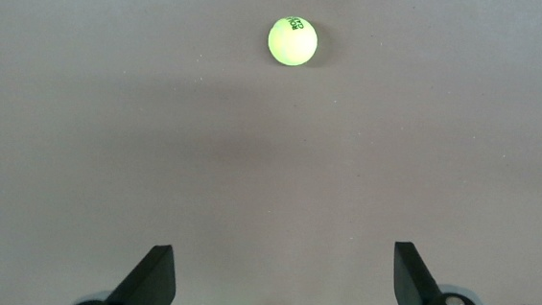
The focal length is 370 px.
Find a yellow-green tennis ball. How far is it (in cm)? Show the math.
Pixel: (293, 37)
Edges: (293, 16), (293, 65)
Apparent span = 65 - 16 = 49 px
Physical span ~ 6.6 cm
Distance = focal length * physical span / apparent span = 370 * 6.6 / 49 = 49.8 cm
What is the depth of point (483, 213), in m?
0.591
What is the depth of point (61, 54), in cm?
59.8
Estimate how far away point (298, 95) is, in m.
0.577
